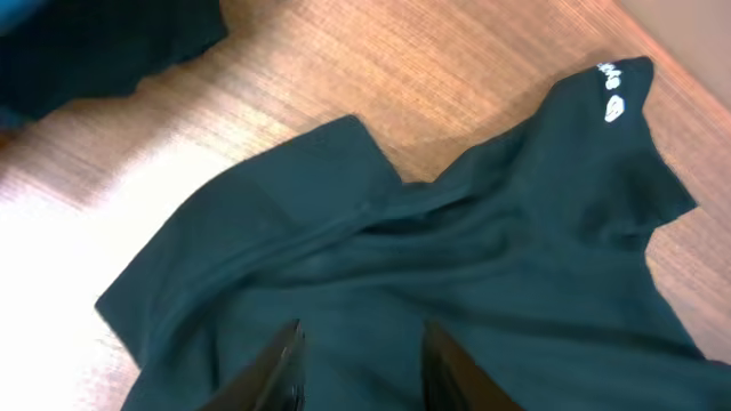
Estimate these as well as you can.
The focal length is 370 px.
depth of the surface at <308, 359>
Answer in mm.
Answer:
230 mm
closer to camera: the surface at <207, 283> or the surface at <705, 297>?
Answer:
the surface at <207, 283>
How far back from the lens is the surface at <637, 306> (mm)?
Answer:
295 mm
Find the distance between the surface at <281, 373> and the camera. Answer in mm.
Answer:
69 mm
